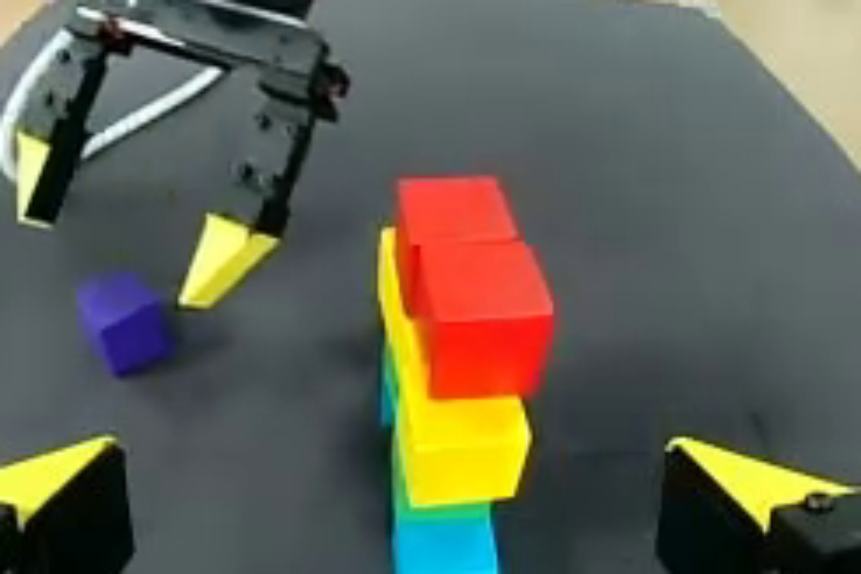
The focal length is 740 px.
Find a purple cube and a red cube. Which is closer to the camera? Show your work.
Purple cube: at (124, 320), depth ≈ 28.7 cm
Red cube: at (488, 313), depth ≈ 17.9 cm
Depths: 17.9 < 28.7
Closer: red cube
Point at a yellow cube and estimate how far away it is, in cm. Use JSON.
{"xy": [463, 446], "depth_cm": 18.2}
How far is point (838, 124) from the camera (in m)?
2.19
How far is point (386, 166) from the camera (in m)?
0.45
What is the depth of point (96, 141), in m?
0.44
